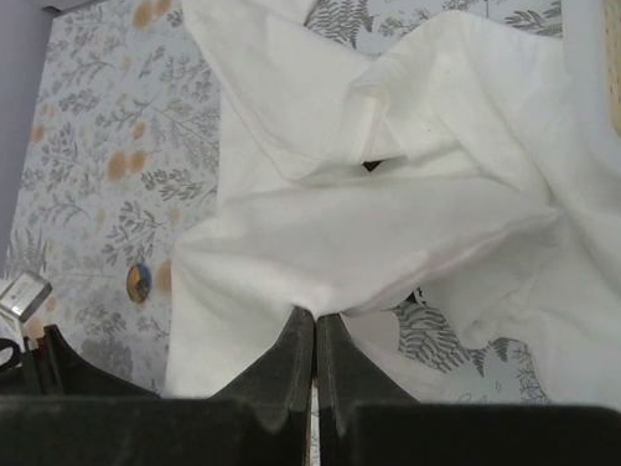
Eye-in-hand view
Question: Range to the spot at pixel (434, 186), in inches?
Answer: 14

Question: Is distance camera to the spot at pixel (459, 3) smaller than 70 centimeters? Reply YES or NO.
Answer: YES

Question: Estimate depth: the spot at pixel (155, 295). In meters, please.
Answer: 0.54

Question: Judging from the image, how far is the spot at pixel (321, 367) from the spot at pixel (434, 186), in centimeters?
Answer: 28

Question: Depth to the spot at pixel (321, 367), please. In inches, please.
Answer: 4

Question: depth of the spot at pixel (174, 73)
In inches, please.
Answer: 23

